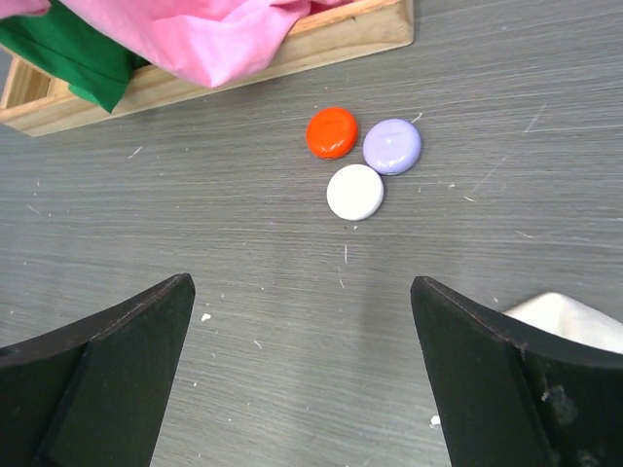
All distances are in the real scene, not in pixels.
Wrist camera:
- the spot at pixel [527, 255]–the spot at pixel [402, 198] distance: 104 millimeters
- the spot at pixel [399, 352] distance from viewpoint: 297 millimeters
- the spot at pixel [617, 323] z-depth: 239 millimeters
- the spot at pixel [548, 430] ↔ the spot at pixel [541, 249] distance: 247 millimeters
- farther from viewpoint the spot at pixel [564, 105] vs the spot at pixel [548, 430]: The spot at pixel [564, 105]
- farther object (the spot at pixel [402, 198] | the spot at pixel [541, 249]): The spot at pixel [402, 198]
